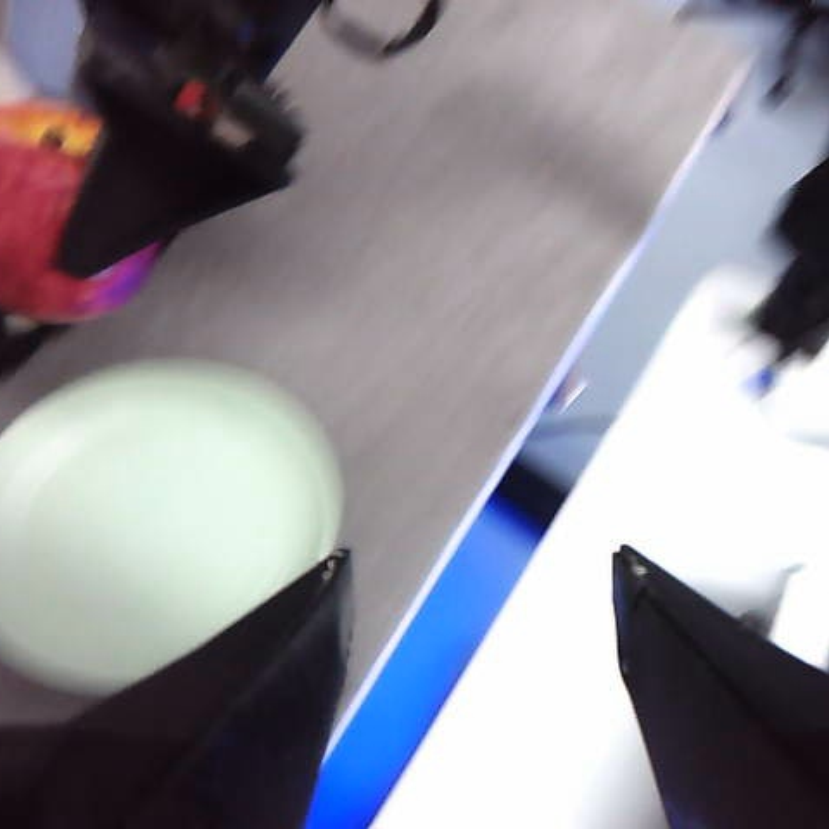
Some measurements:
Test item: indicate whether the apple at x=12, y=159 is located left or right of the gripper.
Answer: left
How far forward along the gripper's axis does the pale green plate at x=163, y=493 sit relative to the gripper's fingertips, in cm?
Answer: 32 cm
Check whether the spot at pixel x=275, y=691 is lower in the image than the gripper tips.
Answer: yes
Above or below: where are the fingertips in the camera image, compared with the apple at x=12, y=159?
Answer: below
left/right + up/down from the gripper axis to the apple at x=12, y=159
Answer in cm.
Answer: left 15 cm / up 6 cm
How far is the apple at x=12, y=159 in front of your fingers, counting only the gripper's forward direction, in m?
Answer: 0.15 m
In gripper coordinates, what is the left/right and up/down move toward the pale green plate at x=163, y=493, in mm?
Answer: left 195 mm / down 139 mm
